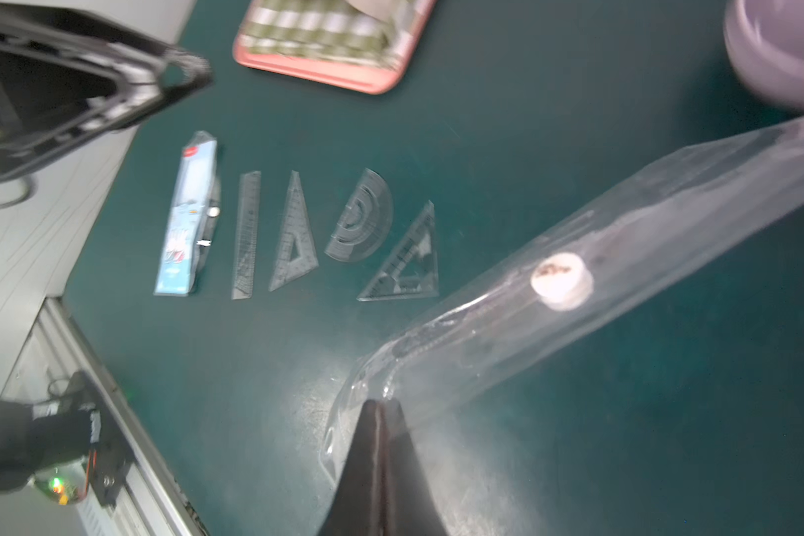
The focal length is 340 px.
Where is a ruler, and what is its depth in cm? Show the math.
Pixel: (250, 180)
Endpoints: (241, 299), (251, 172)
Span in the image = sqrt((251 - 241)^2 + (299 - 172)^2) = 127 px
Actual span: about 16.3 cm
Depth = focal length * actual span / span in the image = 340 * 16.3 / 127 = 43.6 cm
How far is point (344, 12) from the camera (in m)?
0.45
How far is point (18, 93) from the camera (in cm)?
14.4
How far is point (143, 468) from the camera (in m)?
0.42
